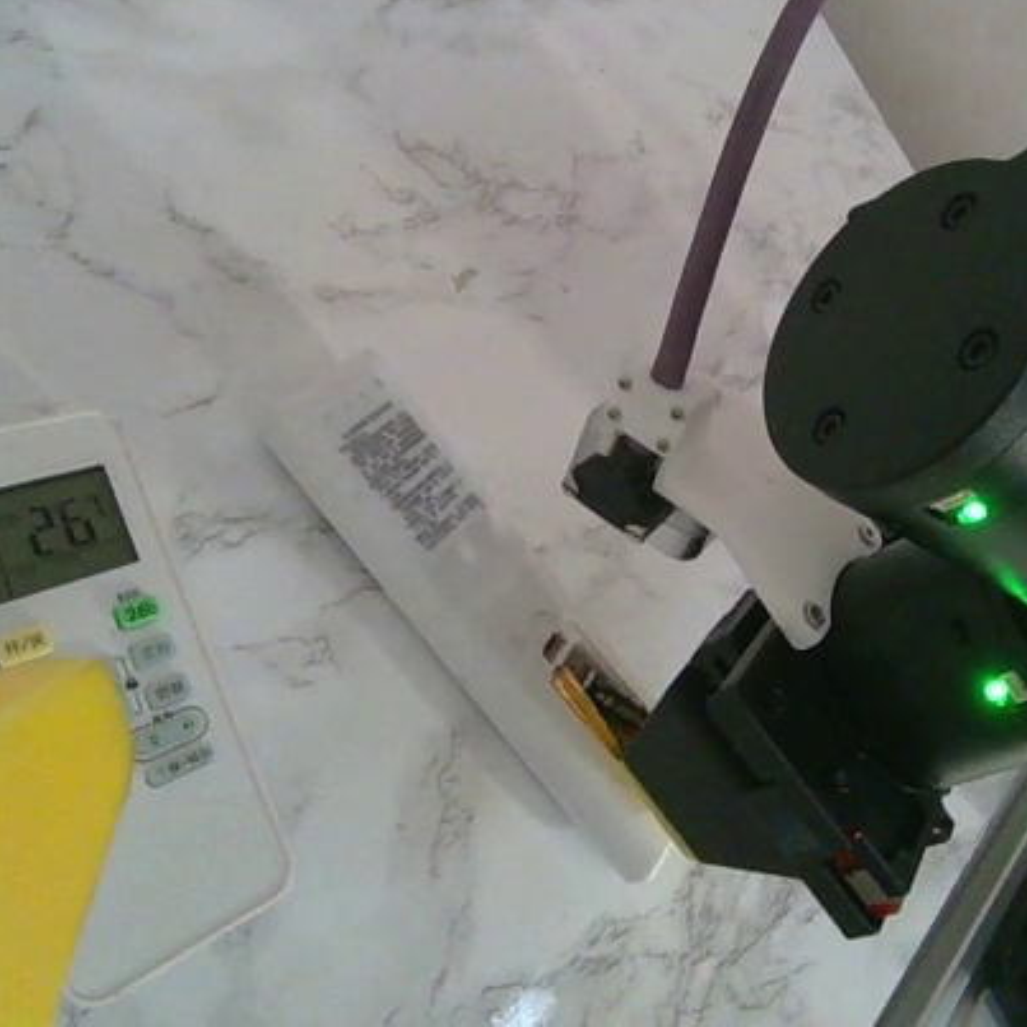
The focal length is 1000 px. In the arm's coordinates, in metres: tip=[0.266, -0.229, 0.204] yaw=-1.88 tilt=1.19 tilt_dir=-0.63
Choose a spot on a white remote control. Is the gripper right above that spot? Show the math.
White remote control: at (29, 531)
Spot straight below the gripper: (88, 892)
Error right in the image ≈ -0.038 m
Error up in the image ≈ 0.074 m
Image right, in the arm's axes = (cos(yaw), sin(yaw)) = (cos(-1.88), sin(-1.88)) = (-0.304, -0.953)
Image up, in the arm's axes = (-sin(yaw), cos(yaw)) = (0.953, -0.304)
Move = error right × image right + error up × image up = -0.038 × (-0.304, -0.953) + 0.074 × (0.953, -0.304) = (0.082, 0.014) m
Target = tip + move = (0.266, -0.229) + (0.082, 0.014) = (0.348, -0.215) m
Distance to move = √(0.082² + 0.014²) = 0.083 m
Lined up (within 0.02 m)? 0.083 ≥ 0.02, so no
